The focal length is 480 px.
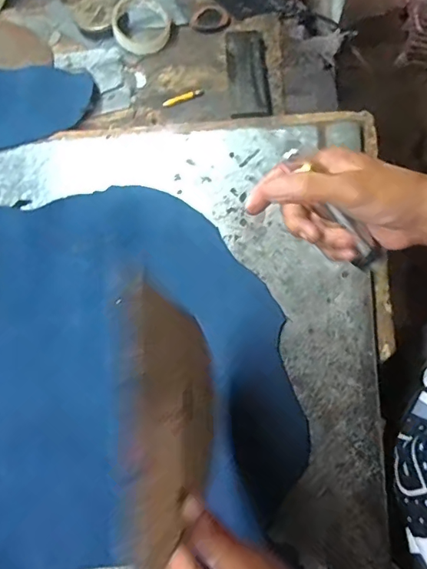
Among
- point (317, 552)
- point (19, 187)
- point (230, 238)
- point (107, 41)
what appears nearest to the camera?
point (317, 552)

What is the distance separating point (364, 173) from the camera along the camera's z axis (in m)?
0.35

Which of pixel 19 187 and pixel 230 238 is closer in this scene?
pixel 230 238

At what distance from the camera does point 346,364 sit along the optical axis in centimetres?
52.5

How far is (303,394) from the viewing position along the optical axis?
0.53 metres

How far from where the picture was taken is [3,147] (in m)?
0.67

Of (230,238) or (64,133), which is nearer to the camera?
(230,238)

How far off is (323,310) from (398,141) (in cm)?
133.2

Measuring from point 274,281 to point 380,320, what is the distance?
12.7cm

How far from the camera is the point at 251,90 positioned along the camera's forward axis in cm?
66.1

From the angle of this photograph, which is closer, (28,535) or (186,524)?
(186,524)

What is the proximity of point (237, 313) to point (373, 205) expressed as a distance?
0.26 meters

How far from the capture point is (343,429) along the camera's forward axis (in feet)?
1.67

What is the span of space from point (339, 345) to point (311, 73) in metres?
0.93

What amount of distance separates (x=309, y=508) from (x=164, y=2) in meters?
0.74

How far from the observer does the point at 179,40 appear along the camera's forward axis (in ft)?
2.38

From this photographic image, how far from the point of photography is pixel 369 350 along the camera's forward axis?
0.53 meters

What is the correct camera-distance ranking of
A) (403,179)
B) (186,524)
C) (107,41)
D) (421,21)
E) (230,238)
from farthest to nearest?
(421,21) > (107,41) > (230,238) > (403,179) > (186,524)

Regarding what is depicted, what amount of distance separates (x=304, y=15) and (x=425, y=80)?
85.1cm

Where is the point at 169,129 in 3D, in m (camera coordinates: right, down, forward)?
(-0.059, -0.208, 0.638)

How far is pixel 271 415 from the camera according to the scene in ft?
1.72

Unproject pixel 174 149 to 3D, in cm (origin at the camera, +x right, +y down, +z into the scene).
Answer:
(-5.1, -17.9, 62.7)

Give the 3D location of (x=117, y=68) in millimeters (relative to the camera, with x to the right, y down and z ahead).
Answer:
(-146, -328, 719)
